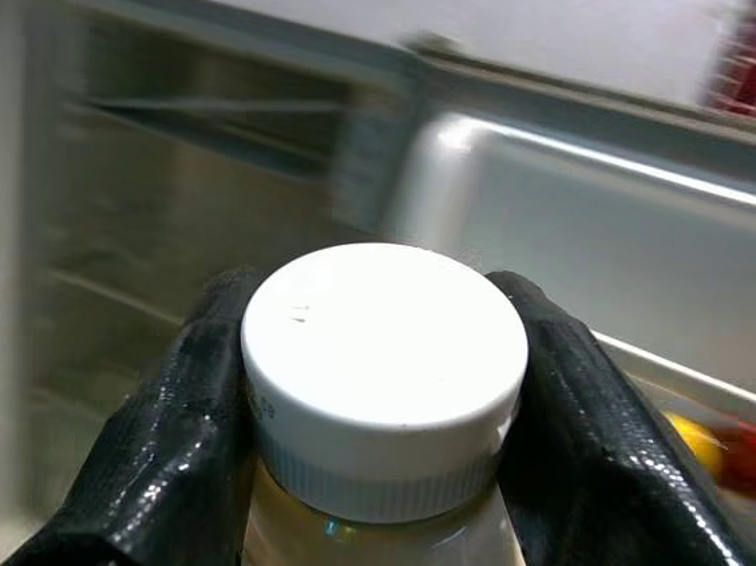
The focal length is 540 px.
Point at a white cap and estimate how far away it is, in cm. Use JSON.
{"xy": [387, 352], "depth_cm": 6.7}
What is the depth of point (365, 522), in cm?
6.7
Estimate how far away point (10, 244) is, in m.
0.626
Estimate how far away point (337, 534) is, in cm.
7.0
